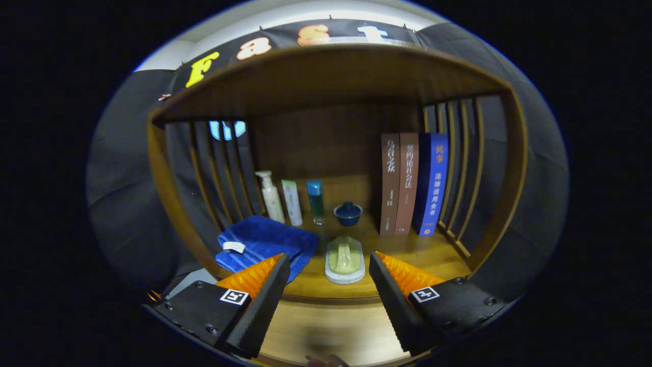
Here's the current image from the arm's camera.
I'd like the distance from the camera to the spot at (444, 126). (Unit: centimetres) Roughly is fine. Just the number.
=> 31
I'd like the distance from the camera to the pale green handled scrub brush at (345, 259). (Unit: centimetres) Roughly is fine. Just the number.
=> 26
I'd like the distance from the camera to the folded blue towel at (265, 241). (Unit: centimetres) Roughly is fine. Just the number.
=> 30
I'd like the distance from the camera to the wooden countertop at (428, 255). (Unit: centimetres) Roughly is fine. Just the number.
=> 28
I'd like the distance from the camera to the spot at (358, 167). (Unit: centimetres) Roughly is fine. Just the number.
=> 48
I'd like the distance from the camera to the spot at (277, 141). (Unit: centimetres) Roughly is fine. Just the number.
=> 48
